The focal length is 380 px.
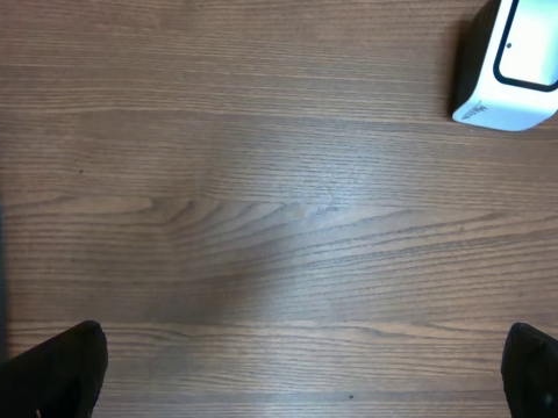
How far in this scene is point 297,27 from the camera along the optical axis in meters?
0.396

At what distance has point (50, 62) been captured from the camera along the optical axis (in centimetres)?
38.1

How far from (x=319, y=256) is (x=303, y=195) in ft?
0.211

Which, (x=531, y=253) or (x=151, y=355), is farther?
(x=531, y=253)

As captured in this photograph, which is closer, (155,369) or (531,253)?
(155,369)

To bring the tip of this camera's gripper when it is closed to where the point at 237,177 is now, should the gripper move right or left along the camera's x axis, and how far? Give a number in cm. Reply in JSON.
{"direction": "left", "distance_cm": 4.6}

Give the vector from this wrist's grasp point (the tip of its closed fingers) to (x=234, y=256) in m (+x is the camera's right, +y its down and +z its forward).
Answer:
(-0.049, 0.013, 0.290)

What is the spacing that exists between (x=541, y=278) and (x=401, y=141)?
220 millimetres

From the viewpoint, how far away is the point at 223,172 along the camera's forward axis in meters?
0.387

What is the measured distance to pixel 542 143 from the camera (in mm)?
407

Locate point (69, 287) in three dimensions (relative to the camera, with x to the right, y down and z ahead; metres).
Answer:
(-0.203, 0.076, 0.375)

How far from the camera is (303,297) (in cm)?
38.7

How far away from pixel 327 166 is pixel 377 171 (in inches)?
2.12

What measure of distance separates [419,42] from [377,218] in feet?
0.653

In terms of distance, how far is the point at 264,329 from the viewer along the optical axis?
1.259 ft

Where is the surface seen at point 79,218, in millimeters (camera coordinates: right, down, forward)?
(-194, 10, 378)

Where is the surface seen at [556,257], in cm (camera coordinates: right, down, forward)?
(31.2, 5.4, 40.4)

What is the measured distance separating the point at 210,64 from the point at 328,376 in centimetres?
34.3

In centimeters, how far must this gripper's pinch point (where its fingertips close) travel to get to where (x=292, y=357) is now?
31.3

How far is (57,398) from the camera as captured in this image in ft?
0.260

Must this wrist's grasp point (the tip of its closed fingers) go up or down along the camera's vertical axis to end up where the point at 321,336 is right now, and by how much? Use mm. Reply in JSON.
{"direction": "down", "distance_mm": 97}

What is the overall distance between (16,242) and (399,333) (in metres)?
0.392

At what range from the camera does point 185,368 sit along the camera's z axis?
0.378 metres

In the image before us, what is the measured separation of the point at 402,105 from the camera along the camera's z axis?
0.400 m
